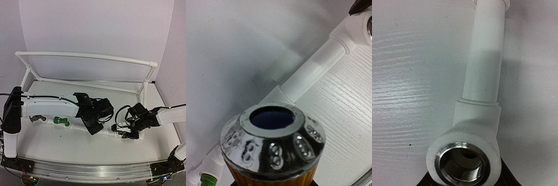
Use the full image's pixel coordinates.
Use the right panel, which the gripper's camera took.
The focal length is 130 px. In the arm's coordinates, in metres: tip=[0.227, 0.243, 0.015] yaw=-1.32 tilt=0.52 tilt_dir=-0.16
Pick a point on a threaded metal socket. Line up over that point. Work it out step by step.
Threaded metal socket: pixel (461, 163)
Going straight down, the gripper lands at: (464, 149)
Error right in the image ≈ -0.010 m
Error up in the image ≈ 0.009 m (measured parallel to the ground, though from here the point appears below the landing spot)
Image right, in the arm's axes = (cos(yaw), sin(yaw)) = (cos(-1.32), sin(-1.32)) = (0.248, -0.969)
Image up, in the arm's axes = (-sin(yaw), cos(yaw)) = (0.969, 0.248)
Move = error right × image right + error up × image up = -0.010 × (0.248, -0.969) + 0.009 × (0.969, 0.248) = (0.006, 0.012) m
New position = tip + move = (0.227, 0.243) + (0.006, 0.012) = (0.233, 0.255) m
Distance to move = √(0.006² + 0.012²) = 0.013 m
Lined up before moving (within 0.02 m)? 0.013 < 0.02, so yes
